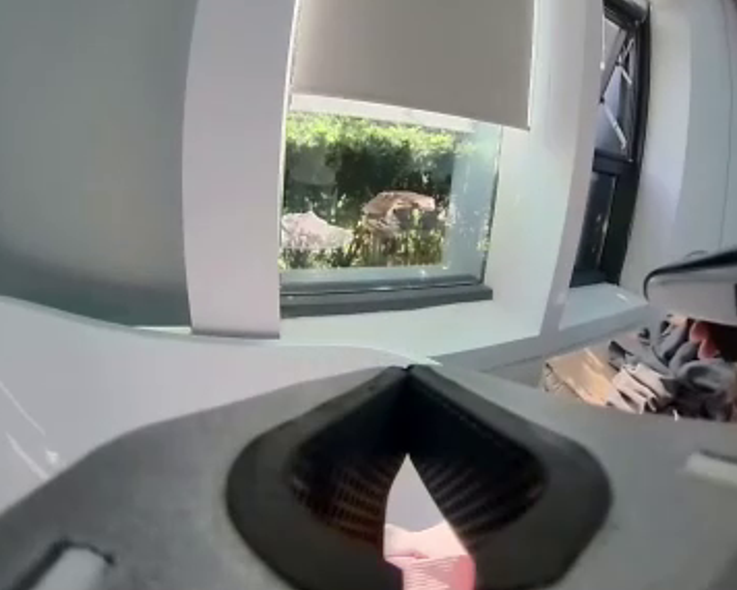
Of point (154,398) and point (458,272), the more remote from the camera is point (458,272).
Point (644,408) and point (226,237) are 88.5 cm apart.
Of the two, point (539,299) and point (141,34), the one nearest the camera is point (141,34).
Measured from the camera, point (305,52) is 61.5 cm away.
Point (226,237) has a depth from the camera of 62.6 cm.
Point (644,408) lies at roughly 45.8 cm from the camera.
